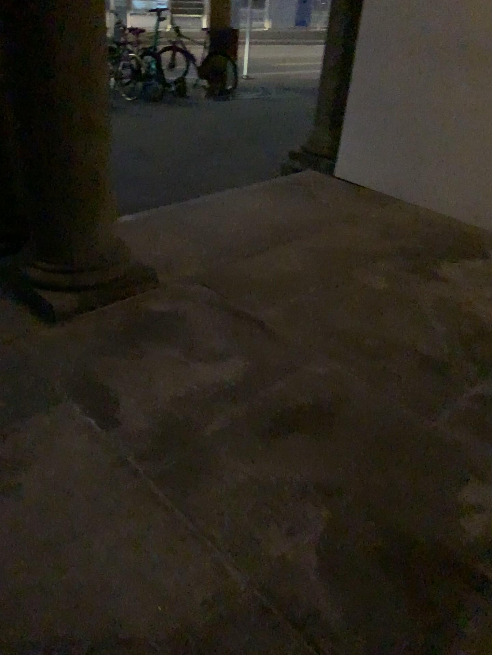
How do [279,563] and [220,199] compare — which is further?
[220,199]

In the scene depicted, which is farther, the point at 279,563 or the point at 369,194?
the point at 369,194

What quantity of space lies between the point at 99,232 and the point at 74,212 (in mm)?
178

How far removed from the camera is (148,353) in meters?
2.37

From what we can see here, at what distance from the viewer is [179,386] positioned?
2.19m

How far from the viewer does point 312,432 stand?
204 cm

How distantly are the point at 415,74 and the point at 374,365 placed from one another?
252 centimetres

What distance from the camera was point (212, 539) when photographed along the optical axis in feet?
5.28

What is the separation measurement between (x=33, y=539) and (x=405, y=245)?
9.30 feet

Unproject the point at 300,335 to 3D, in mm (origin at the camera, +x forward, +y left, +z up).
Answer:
(2578, -260, -70)

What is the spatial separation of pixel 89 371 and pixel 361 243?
2.06 meters

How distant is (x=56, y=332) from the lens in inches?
96.1

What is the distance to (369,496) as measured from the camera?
1.79 metres

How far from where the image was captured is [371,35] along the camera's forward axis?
3992 mm

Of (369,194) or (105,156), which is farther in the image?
(369,194)

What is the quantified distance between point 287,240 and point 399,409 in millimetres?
1625

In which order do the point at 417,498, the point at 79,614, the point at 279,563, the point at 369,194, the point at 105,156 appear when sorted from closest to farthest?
1. the point at 79,614
2. the point at 279,563
3. the point at 417,498
4. the point at 105,156
5. the point at 369,194

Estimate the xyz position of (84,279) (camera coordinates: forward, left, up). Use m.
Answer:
(2.59, 0.76, 0.20)

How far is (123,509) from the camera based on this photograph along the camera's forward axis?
167 cm

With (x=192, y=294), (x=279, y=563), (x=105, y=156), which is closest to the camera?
(x=279, y=563)

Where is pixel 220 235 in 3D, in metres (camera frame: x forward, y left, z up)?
(3.50, 0.16, 0.55)

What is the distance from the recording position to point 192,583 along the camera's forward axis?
149 centimetres

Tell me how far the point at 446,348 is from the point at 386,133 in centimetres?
225
